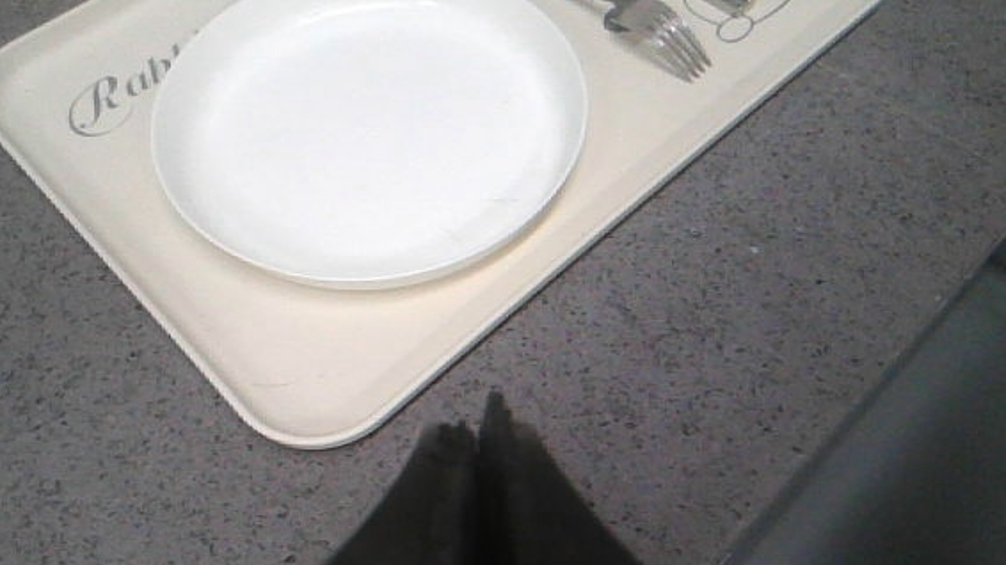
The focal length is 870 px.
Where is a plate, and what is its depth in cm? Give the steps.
Position in the image: (367, 123)
Edge pixels: (151, 124), (585, 124)
Size in the image = 585 − 151 = 434 px
Actual size ≈ 18.2 cm
Depth = focal length × actual size ÷ size in the image = 870 × 18.2 ÷ 434 = 36.5 cm
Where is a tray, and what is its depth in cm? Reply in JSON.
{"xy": [315, 363], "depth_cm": 32.6}
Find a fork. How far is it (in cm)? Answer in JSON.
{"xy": [644, 20], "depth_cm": 41.0}
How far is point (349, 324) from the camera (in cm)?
33.5
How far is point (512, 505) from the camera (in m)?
0.094
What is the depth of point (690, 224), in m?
0.359
